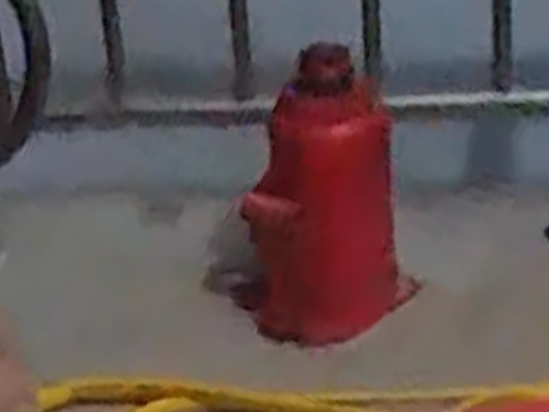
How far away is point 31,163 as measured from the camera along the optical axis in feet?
4.110

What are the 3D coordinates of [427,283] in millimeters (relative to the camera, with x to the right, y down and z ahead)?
(153, 78, 1231)

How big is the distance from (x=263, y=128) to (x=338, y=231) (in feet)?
0.399

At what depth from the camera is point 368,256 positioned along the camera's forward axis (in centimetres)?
105.9

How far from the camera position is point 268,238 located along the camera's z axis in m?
1.094

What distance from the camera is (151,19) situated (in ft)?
4.495

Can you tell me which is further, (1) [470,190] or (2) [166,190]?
(1) [470,190]

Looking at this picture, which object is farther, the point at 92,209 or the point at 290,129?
the point at 92,209

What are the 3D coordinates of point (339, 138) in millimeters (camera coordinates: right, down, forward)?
(55, -57, 1034)

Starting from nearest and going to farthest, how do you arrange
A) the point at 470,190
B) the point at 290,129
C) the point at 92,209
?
the point at 290,129, the point at 92,209, the point at 470,190

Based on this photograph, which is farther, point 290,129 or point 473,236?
point 473,236

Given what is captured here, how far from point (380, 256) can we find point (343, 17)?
0.225 meters

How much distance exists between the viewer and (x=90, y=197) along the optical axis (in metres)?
1.213

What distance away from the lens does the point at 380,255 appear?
41.60 inches

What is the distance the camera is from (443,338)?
47.40 inches

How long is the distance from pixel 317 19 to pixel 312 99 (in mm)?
106

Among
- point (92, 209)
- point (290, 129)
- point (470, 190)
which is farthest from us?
point (470, 190)

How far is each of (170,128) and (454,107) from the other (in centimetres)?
29.7

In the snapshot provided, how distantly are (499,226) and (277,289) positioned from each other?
0.862 feet

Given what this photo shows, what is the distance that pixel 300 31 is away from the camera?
1.101 m

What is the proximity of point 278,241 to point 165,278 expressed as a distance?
149 mm

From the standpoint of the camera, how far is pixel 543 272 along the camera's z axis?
117.2 centimetres

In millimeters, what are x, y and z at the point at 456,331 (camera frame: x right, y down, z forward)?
(178, 122, 1206)
